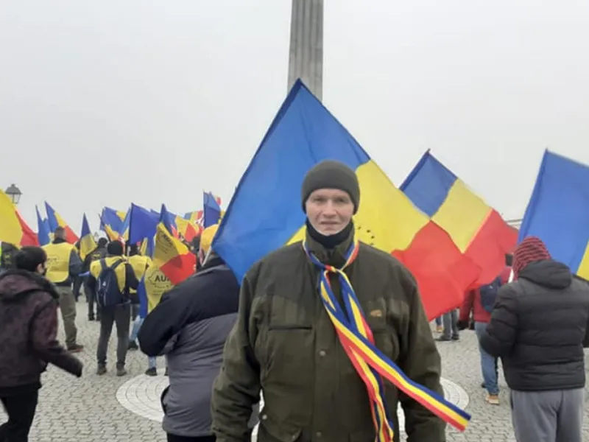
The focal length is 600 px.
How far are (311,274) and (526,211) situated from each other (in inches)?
126

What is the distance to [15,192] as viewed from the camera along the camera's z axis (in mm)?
15836

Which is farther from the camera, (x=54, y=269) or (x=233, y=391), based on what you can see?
(x=54, y=269)

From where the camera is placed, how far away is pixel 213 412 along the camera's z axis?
80.4 inches

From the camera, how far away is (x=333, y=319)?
1.89 metres

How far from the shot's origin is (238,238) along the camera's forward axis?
3.23 meters

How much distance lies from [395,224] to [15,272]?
2.46 meters

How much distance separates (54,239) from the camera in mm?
10062

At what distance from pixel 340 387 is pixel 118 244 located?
6.91m

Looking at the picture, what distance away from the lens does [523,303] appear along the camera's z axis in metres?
3.32

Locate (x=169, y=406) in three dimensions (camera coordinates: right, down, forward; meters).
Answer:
(-0.62, 0.92, 3.00)

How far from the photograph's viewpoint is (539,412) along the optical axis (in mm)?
3365

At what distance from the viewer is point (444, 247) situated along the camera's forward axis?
3777 millimetres

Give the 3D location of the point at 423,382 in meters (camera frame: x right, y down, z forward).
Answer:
(0.42, 0.53, 1.97)

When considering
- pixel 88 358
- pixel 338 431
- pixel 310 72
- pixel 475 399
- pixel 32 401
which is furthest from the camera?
pixel 88 358

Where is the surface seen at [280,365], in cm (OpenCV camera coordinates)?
(-4, 46, 192)

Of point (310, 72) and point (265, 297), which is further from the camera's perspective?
point (310, 72)

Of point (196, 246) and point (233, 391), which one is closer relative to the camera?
point (233, 391)

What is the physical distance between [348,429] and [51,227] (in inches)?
657

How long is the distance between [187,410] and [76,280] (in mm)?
13761

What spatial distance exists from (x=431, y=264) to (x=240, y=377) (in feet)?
6.57

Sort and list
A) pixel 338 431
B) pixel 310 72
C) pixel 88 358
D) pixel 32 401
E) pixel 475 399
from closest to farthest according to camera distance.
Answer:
pixel 338 431
pixel 32 401
pixel 310 72
pixel 475 399
pixel 88 358

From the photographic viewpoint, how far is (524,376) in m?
3.38
